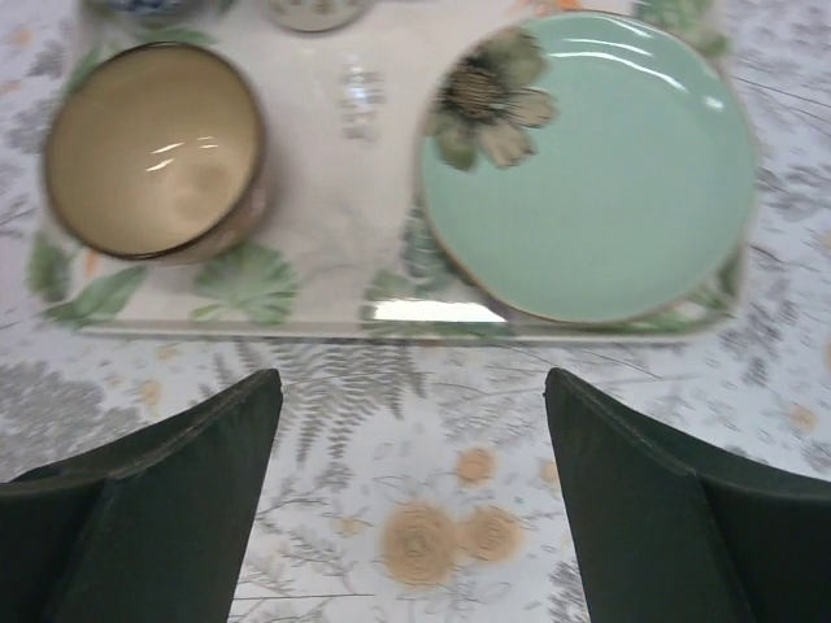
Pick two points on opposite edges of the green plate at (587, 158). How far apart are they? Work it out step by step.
Actual size ~ 19.5 cm
Opposite edges: (421, 168), (755, 168)
Size in pixels = 755 - 421 = 334 px
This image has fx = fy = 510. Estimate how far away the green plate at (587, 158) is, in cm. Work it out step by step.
Distance from the camera = focal length * actual size / size in pixels = 510 * 19.5 / 334 = 29.8 cm
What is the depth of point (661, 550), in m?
0.080
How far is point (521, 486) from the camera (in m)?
0.296
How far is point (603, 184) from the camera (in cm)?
31.0
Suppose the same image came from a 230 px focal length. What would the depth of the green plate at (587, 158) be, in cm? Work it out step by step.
Distance from the camera = focal length * actual size / size in pixels = 230 * 19.5 / 334 = 13.4 cm
